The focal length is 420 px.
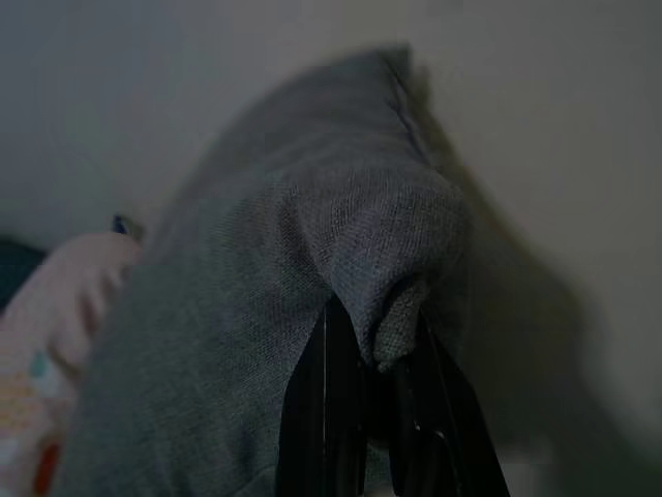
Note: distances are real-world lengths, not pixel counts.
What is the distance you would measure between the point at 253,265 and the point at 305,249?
22 millimetres

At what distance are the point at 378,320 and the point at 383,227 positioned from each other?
1.8cm

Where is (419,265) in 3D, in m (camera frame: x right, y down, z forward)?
(0.017, 0.004, 0.082)

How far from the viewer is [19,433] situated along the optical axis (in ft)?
1.22

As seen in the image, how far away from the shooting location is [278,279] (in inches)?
4.63

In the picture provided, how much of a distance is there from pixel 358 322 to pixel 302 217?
39 millimetres

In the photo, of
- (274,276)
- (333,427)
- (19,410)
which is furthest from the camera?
(19,410)

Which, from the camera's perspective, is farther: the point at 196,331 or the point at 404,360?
the point at 196,331

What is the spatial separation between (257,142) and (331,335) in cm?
18.9

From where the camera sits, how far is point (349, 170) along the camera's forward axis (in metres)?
0.11

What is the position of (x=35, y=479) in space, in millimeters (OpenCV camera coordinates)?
(-259, 206, 367)

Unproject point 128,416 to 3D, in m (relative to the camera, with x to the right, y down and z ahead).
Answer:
(-0.073, 0.062, 0.151)

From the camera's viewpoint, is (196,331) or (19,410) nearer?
(196,331)

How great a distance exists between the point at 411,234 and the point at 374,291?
0.044ft

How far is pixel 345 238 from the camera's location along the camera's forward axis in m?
0.09

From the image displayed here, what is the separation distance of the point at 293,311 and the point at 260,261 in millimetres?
18

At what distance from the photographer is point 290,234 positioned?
115 mm

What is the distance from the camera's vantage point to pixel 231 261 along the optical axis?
13.4 centimetres

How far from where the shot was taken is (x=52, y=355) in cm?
40.1

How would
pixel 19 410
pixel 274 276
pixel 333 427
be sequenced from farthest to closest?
1. pixel 19 410
2. pixel 274 276
3. pixel 333 427

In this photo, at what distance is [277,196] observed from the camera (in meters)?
0.12

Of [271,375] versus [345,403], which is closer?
[345,403]

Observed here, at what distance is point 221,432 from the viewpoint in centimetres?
12.6
